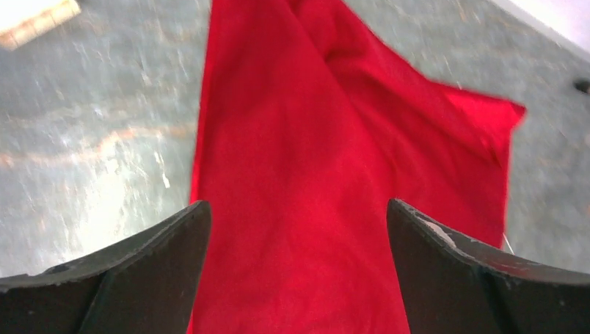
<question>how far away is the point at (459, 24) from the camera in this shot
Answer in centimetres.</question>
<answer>40 centimetres</answer>
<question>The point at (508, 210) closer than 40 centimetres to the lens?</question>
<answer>Nope</answer>
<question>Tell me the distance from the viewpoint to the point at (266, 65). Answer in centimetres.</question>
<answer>32 centimetres</answer>
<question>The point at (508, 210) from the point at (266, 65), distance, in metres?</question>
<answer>0.42 metres</answer>
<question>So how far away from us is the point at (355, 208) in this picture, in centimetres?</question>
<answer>38 centimetres</answer>
